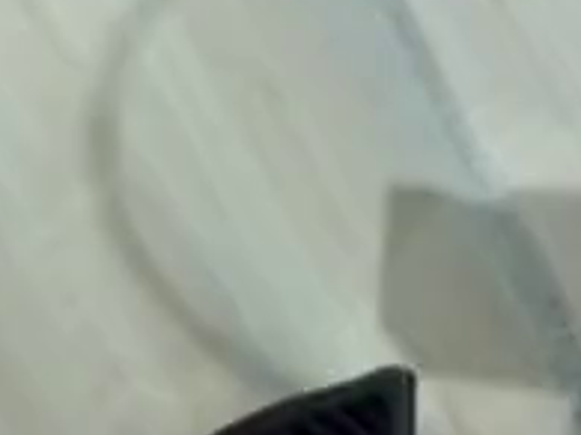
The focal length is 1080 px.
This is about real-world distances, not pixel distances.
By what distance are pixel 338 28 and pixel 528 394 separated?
105 millimetres

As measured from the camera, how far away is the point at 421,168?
27.5 centimetres

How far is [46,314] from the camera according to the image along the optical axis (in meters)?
0.326

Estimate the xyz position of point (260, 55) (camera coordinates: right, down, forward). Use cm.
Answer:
(-0.7, -4.1, 28.6)

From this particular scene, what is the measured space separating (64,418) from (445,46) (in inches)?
6.30

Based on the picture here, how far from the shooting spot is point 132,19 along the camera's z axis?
0.298 metres

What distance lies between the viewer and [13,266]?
32.7 centimetres

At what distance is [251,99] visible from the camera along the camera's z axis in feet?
0.949

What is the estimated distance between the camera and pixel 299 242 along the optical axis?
11.44 inches

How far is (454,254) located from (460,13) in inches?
2.32

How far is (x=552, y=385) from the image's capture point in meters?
0.270

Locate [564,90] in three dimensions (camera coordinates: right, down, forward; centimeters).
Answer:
(6.5, -3.0, 25.8)

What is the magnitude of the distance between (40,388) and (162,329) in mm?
48

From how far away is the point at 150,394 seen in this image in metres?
0.318

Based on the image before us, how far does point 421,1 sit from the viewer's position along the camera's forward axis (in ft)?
0.878

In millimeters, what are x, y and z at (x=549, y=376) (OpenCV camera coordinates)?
(66, 41, 270)
